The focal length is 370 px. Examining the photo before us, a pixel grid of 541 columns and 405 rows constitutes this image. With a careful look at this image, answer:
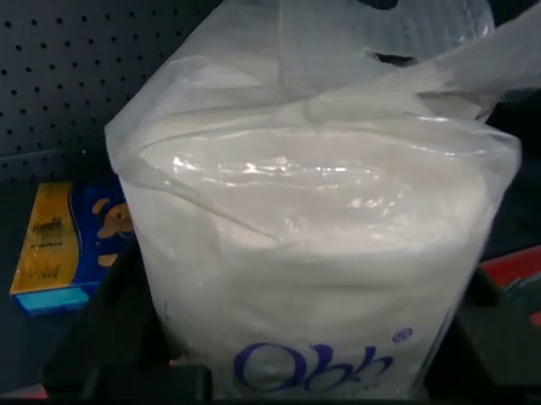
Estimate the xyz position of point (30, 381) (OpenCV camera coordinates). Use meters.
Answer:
(-0.220, 0.165, 0.330)

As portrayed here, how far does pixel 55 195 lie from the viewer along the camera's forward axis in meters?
0.424

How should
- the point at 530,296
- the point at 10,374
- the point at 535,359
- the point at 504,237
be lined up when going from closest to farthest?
the point at 535,359 < the point at 10,374 < the point at 504,237 < the point at 530,296

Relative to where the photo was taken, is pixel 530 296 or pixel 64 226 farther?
pixel 530 296

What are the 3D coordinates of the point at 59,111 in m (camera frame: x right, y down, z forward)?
(-0.267, -0.115, 0.462)

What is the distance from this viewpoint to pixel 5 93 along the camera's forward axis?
43.3cm

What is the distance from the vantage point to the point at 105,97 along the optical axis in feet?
1.501

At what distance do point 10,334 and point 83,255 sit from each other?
0.106 m

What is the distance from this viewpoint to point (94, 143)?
19.46 inches

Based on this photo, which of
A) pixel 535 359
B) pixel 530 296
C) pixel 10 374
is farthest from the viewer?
pixel 530 296

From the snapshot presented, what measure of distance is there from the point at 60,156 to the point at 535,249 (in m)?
0.655

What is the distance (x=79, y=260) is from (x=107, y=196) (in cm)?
9.0

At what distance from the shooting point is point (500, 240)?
506 mm

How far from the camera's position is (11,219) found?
460 millimetres

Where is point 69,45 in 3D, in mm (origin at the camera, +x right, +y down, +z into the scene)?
(-228, -179, 415)

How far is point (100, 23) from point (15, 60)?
110 millimetres

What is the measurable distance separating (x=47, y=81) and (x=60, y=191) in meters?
0.134

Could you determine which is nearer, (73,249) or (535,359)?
(535,359)

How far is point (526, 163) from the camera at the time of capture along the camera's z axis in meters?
0.620

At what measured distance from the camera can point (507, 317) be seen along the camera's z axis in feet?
0.285

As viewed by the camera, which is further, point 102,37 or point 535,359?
point 102,37

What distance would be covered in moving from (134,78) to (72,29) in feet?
0.260

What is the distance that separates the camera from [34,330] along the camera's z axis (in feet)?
1.194
